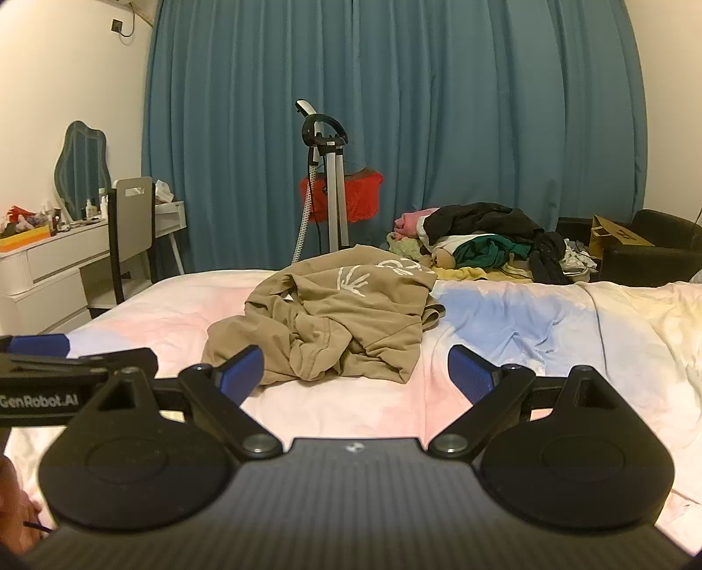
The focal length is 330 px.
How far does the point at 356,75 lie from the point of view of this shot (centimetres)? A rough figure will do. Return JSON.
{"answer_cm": 147}
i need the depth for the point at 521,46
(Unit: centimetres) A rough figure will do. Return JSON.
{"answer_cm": 125}
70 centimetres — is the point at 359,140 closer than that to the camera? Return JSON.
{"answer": false}
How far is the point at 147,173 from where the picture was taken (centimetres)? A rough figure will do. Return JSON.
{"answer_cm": 187}
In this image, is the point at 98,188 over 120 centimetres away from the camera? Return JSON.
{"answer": true}
